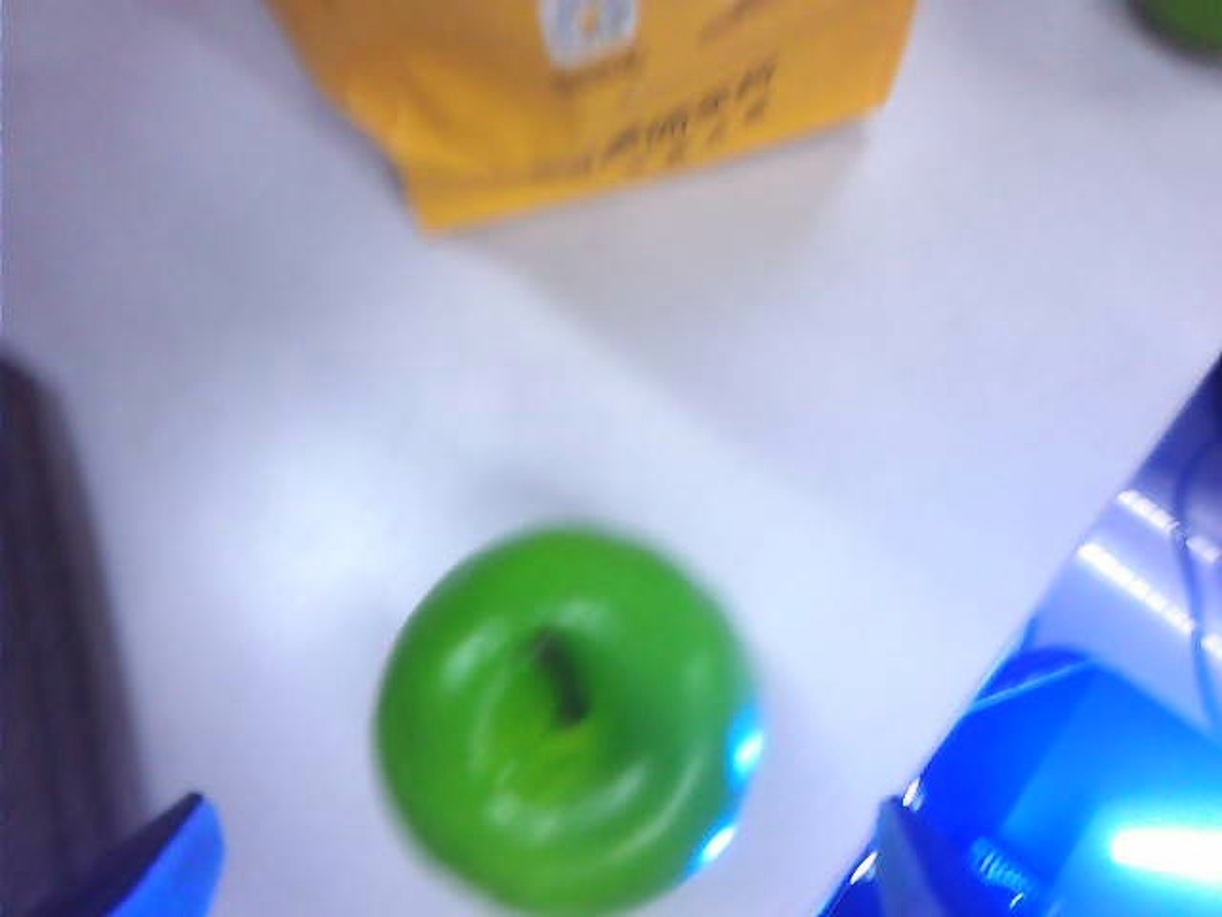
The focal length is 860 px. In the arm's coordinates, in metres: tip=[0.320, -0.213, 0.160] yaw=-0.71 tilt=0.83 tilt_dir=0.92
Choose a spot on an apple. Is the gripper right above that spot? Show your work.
Apple: pixel (569, 740)
Spot straight below the gripper: (595, 784)
Offset right in the image ≈ -0.005 m
Offset up in the image ≈ 0.007 m
Image right, in the arm's axes = (cos(yaw), sin(yaw)) = (cos(-0.71), sin(-0.71)) = (0.758, -0.652)
Image up, in the arm's axes = (-sin(yaw), cos(yaw)) = (0.652, 0.758)
Move = offset right × image right + offset up × image up = -0.005 × (0.758, -0.652) + 0.007 × (0.652, 0.758) = (0.001, 0.009) m
Goal = tip + move = (0.320, -0.213) + (0.001, 0.009) = (0.321, -0.204) m
Length of the move = √(0.001² + 0.009²) = 0.009 m
Lined up (within 0.02 m)? 0.009 < 0.02, so yes
